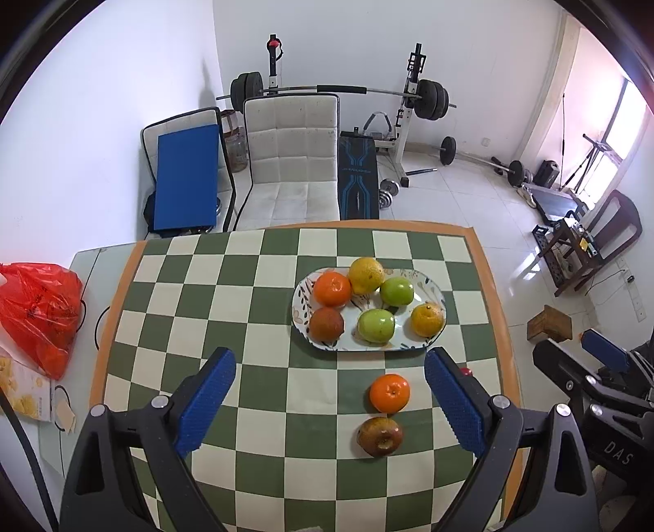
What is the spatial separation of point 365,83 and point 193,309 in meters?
2.068

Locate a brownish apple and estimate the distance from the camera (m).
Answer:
[379, 436], 0.290 m

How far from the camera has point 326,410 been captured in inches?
14.09

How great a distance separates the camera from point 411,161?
2.052 meters

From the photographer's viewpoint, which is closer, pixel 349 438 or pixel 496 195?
pixel 349 438

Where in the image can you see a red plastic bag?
(39, 305)

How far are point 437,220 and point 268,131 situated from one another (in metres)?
1.272

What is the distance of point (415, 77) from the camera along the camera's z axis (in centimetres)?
129.1

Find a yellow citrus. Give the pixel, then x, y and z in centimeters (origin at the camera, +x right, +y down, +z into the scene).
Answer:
[366,275], at (6.2, -0.4, 40.9)

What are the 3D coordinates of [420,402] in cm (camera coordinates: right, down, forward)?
(15.5, 20.8, 36.4)

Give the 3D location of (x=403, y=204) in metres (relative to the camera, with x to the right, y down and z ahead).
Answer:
(0.540, -0.525, 1.697)

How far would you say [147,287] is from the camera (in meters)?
0.461

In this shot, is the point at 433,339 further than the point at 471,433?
Yes

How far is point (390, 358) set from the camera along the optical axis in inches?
15.96

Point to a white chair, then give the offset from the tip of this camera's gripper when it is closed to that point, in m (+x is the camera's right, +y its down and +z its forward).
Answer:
[292,164], offset (-0.161, -0.548, 0.916)

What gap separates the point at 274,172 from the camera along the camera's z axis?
1071mm

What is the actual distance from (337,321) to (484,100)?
255.0cm

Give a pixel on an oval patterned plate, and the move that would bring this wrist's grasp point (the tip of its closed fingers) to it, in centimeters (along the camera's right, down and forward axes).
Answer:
[435, 287], offset (20.5, -1.7, 31.8)

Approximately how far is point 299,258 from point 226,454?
0.396 metres

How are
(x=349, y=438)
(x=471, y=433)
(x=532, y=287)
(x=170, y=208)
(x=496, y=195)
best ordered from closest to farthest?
(x=471, y=433)
(x=349, y=438)
(x=170, y=208)
(x=532, y=287)
(x=496, y=195)

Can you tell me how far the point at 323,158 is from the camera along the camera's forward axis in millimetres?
1024

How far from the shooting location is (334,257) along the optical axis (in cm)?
51.4

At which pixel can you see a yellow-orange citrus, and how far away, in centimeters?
[427,319], 37.9 centimeters
